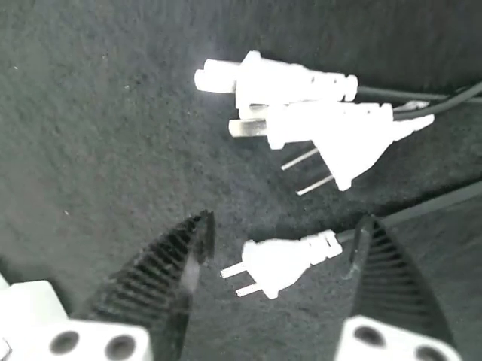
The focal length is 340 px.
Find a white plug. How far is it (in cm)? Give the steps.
Position in the image: (260, 80)
Endpoints: (195, 83), (339, 73)
Size in the image = √((339 - 195)² + (83 - 73)²) = 144 px
Physical size ≈ 5.0 cm
Depth = focal length × physical size / size in the image = 340 × 5.0 / 144 = 11.8 cm
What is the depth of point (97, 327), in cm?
7.6
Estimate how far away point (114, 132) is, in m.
0.15
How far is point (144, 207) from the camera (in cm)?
16.6
